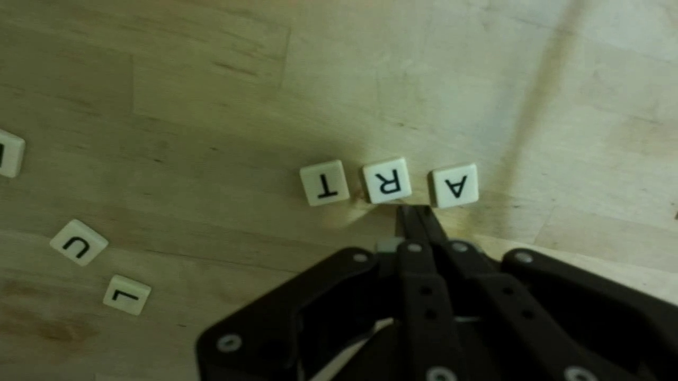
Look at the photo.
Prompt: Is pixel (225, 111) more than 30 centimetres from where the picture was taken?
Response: no

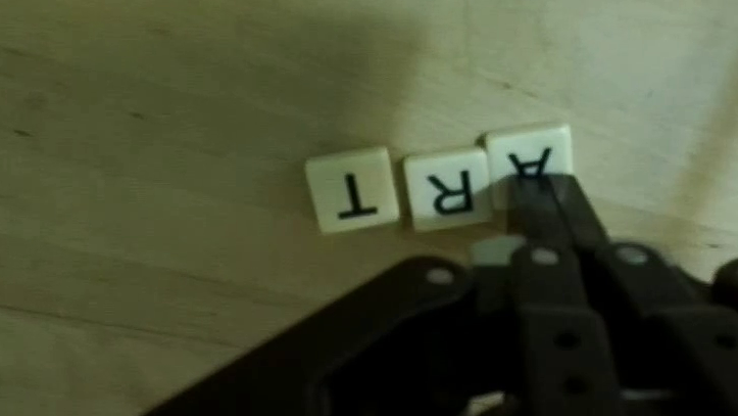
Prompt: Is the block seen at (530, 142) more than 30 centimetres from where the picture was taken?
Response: no

